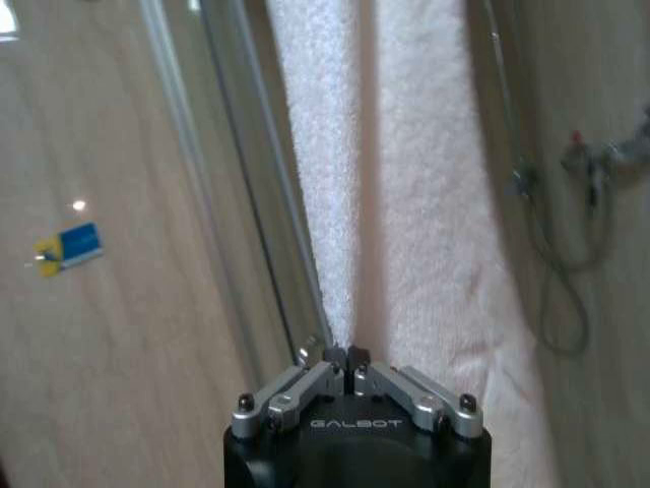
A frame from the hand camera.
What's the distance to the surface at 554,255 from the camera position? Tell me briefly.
0.956 m or so.
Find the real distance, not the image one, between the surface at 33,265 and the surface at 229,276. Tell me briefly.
Best guess: 0.409 m.
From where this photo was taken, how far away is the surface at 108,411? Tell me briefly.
Close to 0.749 m.
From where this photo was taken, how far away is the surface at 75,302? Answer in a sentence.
The depth is 0.735 m.
